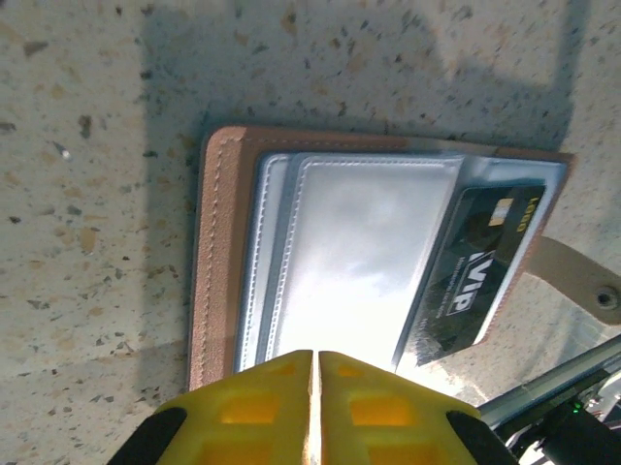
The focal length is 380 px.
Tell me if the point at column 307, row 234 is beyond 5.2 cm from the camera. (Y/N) Y.
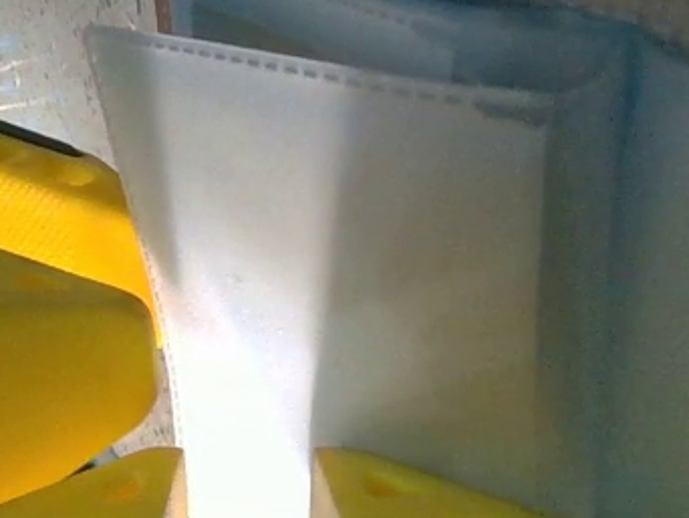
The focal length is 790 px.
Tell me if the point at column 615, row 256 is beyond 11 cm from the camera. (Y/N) N.
